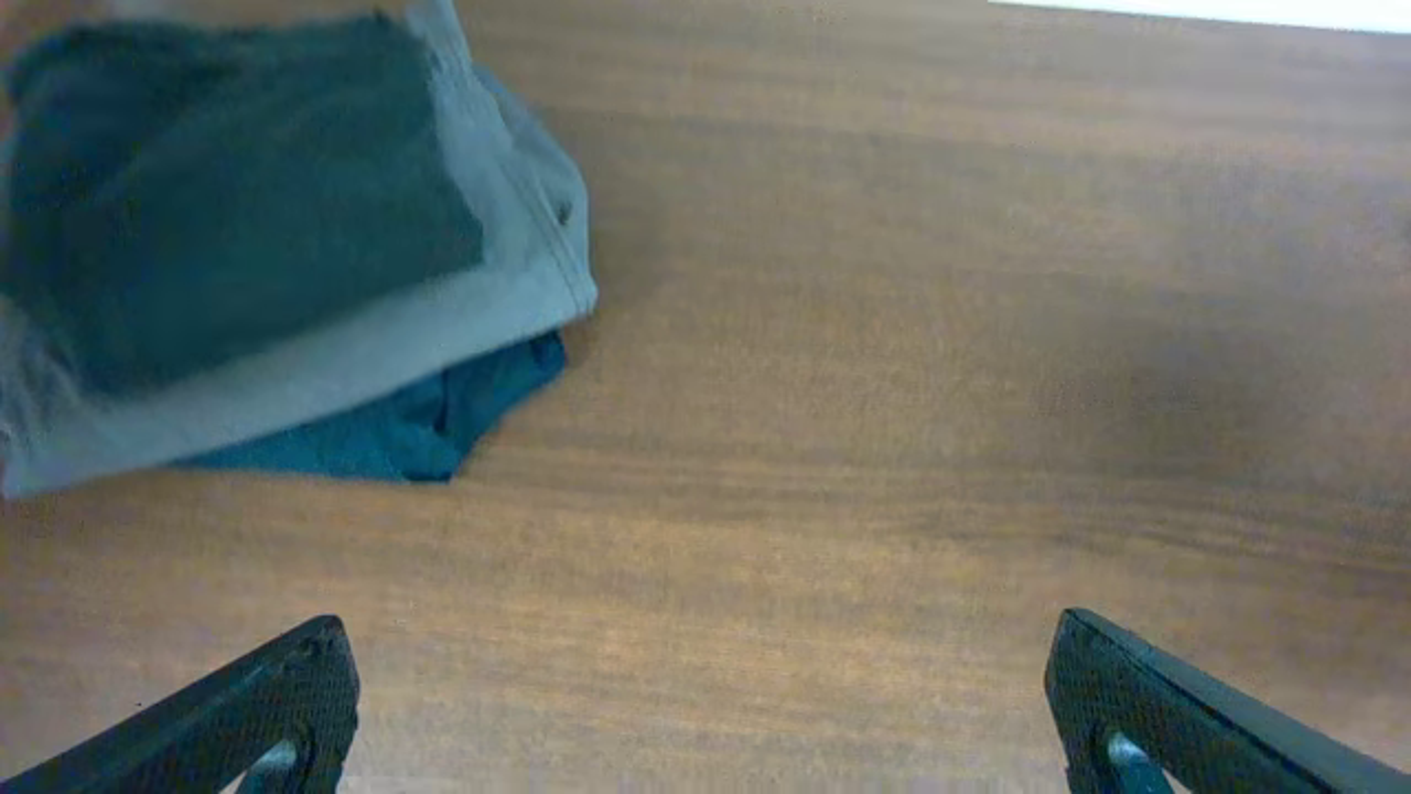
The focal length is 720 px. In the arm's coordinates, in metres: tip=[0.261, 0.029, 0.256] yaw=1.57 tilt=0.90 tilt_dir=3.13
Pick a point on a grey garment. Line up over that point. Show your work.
Grey garment: at (519, 230)
Where the gripper would land: (695, 712)
Gap right in the image ≈ -0.092 m
Gap up in the image ≈ 0.219 m
Image right, in the arm's axes = (cos(yaw), sin(yaw)) = (cos(1.57), sin(1.57)) = (0.001, 1.000)
Image up, in the arm's axes = (-sin(yaw), cos(yaw)) = (-1.000, 0.001)
Move = gap right * image right + gap up * image up = -0.092 * (0.001, 1.000) + 0.219 * (-1.000, 0.001) = (-0.219, -0.092) m
Goal = tip + move = (0.261, 0.029) + (-0.219, -0.092) = (0.042, -0.063) m
Distance to move = sqrt((-0.219)^2 + (-0.092)^2) = 0.238 m
Already lined up (within 0.02 m)? 0.238 >= 0.02, so no
